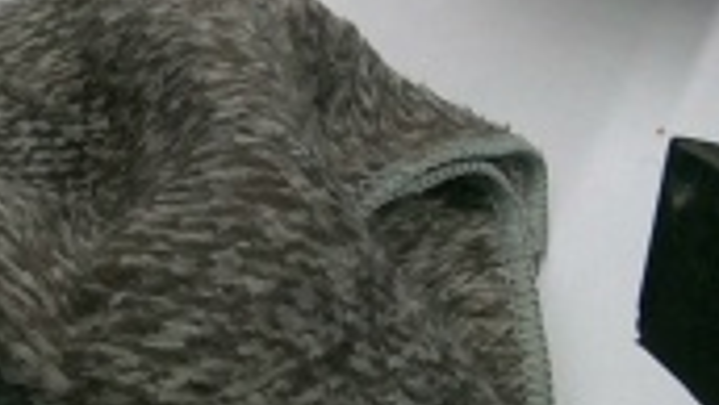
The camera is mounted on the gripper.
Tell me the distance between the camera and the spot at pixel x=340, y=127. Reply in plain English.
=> 0.179m, roughly.
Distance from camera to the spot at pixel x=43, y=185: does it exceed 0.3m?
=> No.
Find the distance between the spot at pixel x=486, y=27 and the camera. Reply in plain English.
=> Its depth is about 0.233m.
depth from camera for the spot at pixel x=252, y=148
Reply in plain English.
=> Looks like 0.118m.
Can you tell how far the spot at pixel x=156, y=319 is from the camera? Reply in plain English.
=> Around 0.106m.
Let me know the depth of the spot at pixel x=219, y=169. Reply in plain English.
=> 0.118m.
